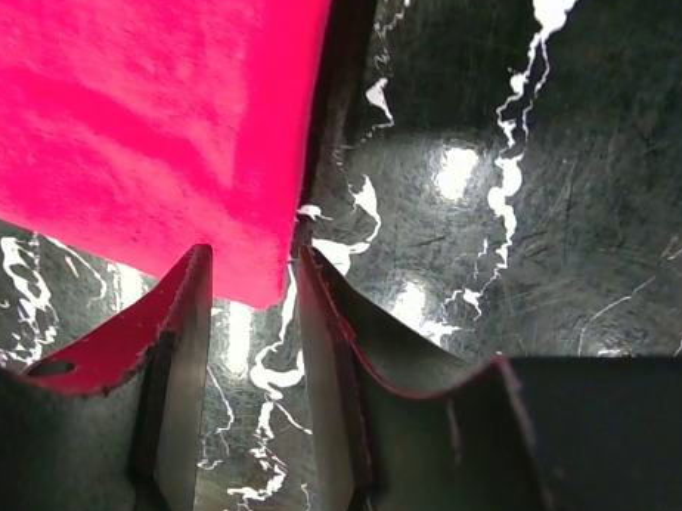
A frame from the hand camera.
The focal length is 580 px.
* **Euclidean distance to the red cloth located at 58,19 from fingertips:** 9 cm
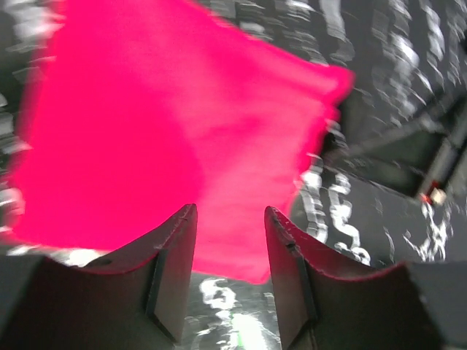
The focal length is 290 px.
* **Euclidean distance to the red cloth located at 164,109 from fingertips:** 12 cm
